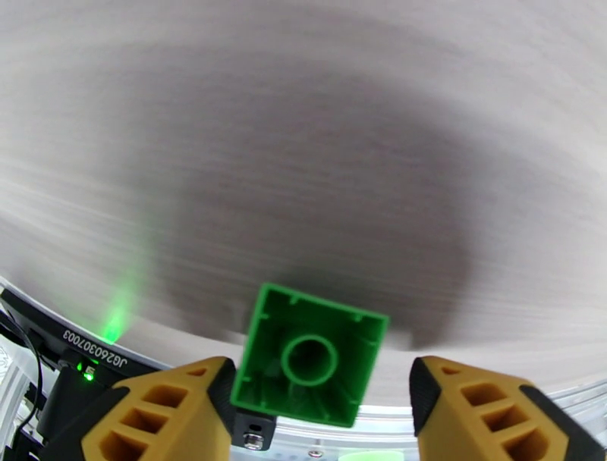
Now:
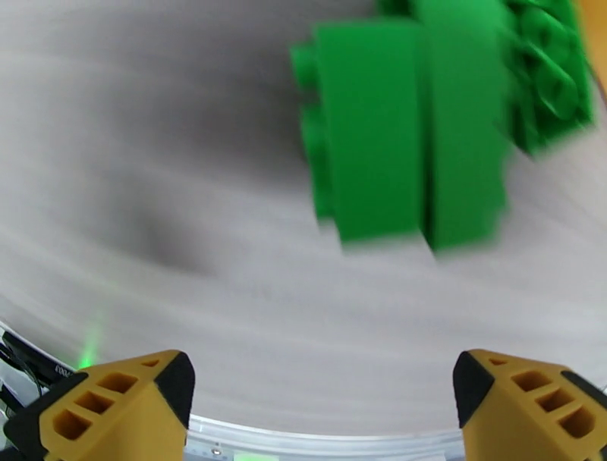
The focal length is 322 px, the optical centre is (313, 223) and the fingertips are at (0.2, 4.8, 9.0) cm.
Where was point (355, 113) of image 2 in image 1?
out of view
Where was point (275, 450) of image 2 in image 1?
[399, 441]
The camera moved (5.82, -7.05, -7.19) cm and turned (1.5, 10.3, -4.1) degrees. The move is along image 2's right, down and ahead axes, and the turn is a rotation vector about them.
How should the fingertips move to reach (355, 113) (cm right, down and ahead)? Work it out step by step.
In image 1: out of view, so can't triangulate
Depth by eye ≈ 5.7 cm
Right of the camera = (x − centre x) × depth / focal length = (355 − 313) × 5.7 / 322 = 0.7 cm
Down from the camera = (y − centre y) × depth / focal length = (113 − 223) × 5.7 / 322 = -1.9 cm
Offset = (right, down, depth) − fingertips = (0.7, -1.9, 5.7) − (0.2, 4.8, 9.0) = (0.5, -6.7, -3.3) cm
Is that point where the fingertips would close? no
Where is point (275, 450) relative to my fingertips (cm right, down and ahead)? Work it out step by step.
In image 1: (399, 441)
Lens distortion: too large to triangulate
Depth by eye ≈ 22.9 cm
Right of the camera ≈ -3.5 cm
Down from the camera ≈ 20.5 cm
Offset = (right, down, depth) − fingertips = (-3.5, 20.5, 22.9) − (0.2, 4.8, 9.0) = (-3.7, 15.7, 13.9) cm
Is that point where the fingertips would close? no
